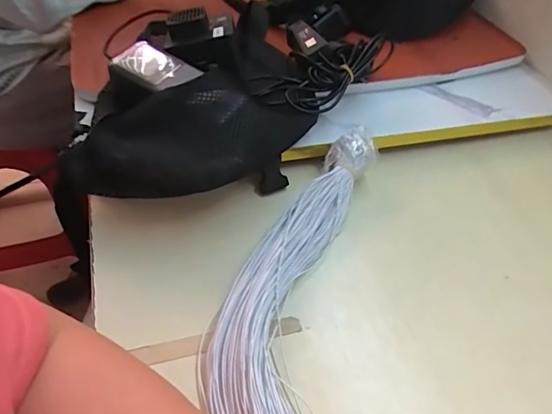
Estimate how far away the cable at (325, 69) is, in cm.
47.0
